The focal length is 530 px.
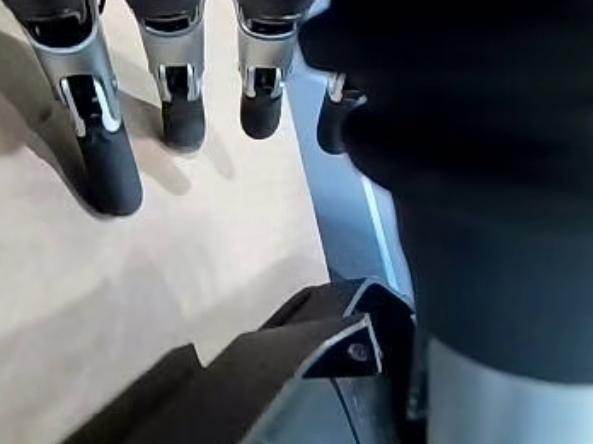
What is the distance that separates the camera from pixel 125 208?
14.5cm

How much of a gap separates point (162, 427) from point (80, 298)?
41mm

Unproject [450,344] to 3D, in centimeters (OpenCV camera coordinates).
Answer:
(1.9, 1.6, 7.1)

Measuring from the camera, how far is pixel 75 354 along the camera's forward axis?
12.7 centimetres

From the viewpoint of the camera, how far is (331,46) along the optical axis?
0.210 ft

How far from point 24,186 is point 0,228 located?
0.044 ft

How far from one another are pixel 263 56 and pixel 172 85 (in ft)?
0.10

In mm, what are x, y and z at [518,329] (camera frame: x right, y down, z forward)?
(25, 12, 65)

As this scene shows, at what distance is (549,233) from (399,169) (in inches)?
0.63

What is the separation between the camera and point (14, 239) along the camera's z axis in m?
0.12

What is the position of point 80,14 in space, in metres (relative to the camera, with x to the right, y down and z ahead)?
(-0.043, -0.041, 0.103)

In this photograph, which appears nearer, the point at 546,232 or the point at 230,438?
the point at 546,232

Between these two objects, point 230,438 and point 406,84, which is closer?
point 406,84

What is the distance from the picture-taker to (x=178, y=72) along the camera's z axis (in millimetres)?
158

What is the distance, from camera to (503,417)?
2.81 inches

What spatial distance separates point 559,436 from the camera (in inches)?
2.77

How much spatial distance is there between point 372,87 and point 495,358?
3.5 cm

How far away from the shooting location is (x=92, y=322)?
134mm

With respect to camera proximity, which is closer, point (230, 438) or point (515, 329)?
point (515, 329)

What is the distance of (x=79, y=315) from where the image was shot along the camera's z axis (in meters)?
0.13
